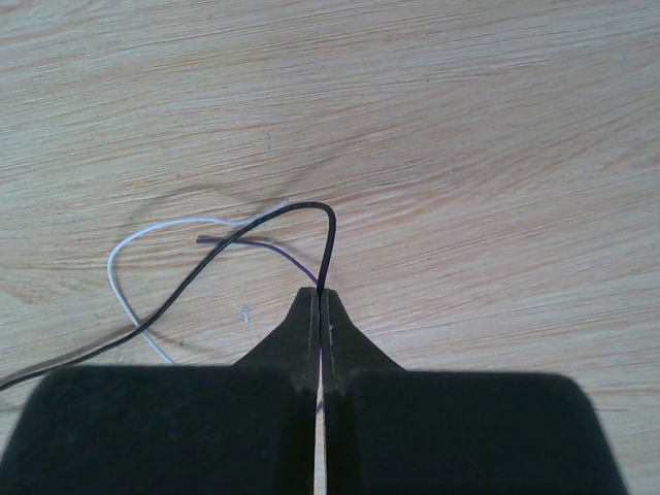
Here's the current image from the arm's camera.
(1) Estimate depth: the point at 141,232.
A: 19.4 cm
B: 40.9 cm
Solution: A: 19.4 cm
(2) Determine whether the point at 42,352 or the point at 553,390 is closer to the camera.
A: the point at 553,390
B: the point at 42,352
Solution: A: the point at 553,390
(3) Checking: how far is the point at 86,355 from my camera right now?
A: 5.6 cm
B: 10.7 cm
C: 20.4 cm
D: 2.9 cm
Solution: C: 20.4 cm
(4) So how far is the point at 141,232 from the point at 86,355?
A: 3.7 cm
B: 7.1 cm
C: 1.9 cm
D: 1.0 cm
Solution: B: 7.1 cm
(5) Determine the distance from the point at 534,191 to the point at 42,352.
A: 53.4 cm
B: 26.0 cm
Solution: B: 26.0 cm
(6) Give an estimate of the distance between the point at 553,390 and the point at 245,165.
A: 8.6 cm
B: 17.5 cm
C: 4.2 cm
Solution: B: 17.5 cm
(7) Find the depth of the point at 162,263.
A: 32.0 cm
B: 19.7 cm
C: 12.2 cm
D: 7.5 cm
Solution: B: 19.7 cm
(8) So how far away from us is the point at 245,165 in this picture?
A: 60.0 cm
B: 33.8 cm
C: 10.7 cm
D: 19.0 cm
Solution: D: 19.0 cm
